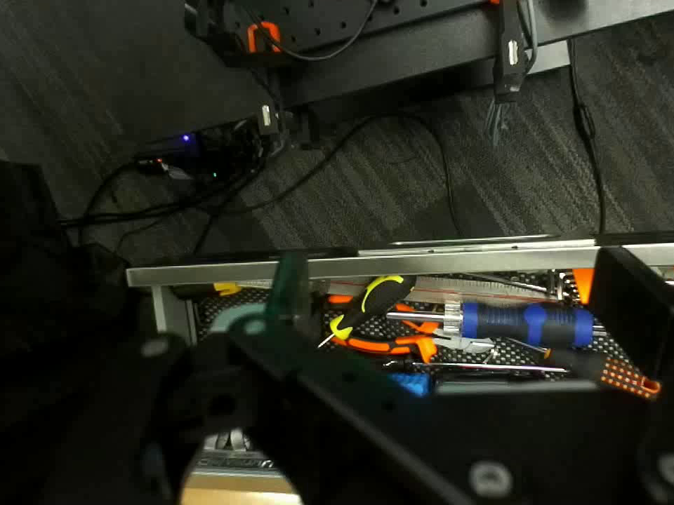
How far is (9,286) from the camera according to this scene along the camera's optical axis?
129.7cm

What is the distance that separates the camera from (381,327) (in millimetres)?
565

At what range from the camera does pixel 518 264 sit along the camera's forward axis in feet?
1.586

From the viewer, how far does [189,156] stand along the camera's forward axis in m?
1.450

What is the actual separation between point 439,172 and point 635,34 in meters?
0.541

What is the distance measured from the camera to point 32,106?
1.604 meters

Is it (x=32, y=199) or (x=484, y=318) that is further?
(x=32, y=199)

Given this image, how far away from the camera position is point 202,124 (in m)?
0.561

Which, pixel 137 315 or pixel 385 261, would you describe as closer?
pixel 385 261

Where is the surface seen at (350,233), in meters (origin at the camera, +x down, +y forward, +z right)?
(-0.052, 1.398, 0.038)

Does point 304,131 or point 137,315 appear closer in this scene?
point 304,131

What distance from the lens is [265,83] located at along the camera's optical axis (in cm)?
51.6

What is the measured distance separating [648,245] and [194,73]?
18.52 inches

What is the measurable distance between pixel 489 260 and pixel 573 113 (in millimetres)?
891

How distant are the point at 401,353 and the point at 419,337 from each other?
1.22 inches

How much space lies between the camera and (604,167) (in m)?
1.183

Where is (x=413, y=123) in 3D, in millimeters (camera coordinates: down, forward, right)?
(-333, 1318, 199)

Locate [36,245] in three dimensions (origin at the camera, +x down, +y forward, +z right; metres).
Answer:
(-0.019, 1.431, -0.792)

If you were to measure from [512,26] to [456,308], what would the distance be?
0.272m

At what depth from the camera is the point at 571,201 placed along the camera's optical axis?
4.000 ft

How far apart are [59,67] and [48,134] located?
0.196 metres
